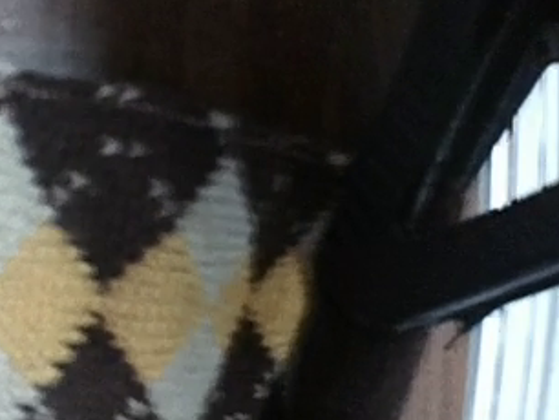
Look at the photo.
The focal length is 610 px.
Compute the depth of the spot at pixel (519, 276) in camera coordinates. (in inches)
2.8 in
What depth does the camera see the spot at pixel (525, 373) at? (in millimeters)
193 mm
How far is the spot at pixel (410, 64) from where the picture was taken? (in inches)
3.3 in
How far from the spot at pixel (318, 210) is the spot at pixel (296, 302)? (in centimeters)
1.5 cm
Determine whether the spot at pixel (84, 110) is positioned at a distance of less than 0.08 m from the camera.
Yes
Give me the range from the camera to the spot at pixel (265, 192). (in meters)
0.086 m
